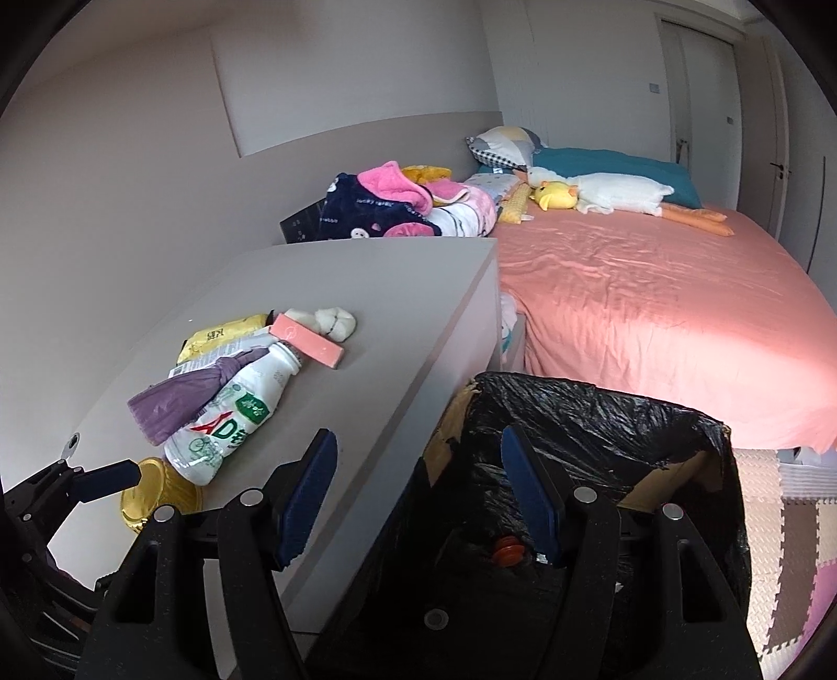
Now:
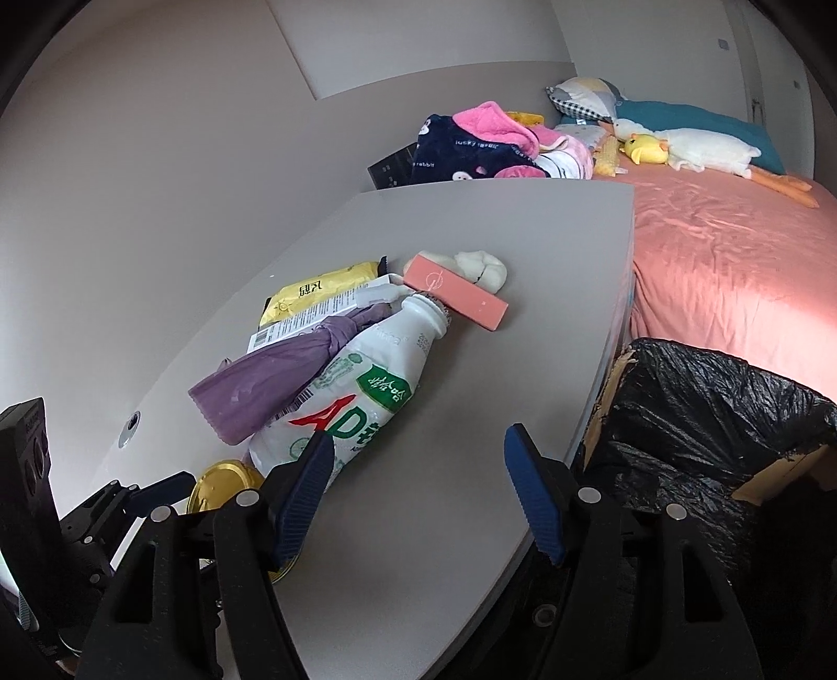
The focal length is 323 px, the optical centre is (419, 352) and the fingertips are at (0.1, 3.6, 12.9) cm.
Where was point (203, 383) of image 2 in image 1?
[136, 397]
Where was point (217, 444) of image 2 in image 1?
[145, 444]
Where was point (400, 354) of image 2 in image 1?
[261, 384]
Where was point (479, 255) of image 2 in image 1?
[334, 311]
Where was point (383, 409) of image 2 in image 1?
[249, 421]
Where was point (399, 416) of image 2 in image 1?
[266, 427]
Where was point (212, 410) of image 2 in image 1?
[141, 417]
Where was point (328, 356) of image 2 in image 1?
[219, 385]
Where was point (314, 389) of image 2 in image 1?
[208, 407]
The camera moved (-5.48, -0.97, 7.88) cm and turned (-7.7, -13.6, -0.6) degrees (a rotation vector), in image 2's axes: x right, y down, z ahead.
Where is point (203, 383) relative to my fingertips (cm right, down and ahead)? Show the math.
In image 1: (136, 397)
Lens distortion: too large to triangulate
Estimated depth ≈ 13.8 cm
Right of the camera ≈ -11.1 cm
Down from the camera ≈ 1.6 cm
From the fingertips = (right, down, depth) − fingertips = (-11.1, 1.6, 13.8) − (0.1, 3.6, 12.9) = (-11.2, -2.0, 0.9) cm
Between the fingers? no
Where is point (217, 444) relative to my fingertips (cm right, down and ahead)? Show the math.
In image 1: (145, 444)
Lens distortion: too large to triangulate
Estimated depth ≈ 22.9 cm
Right of the camera ≈ -17.3 cm
Down from the camera ≈ 7.9 cm
From the fingertips = (right, down, depth) − fingertips = (-17.3, 7.9, 22.9) − (0.1, 3.6, 12.9) = (-17.4, 4.3, 10.0) cm
Between the fingers? no
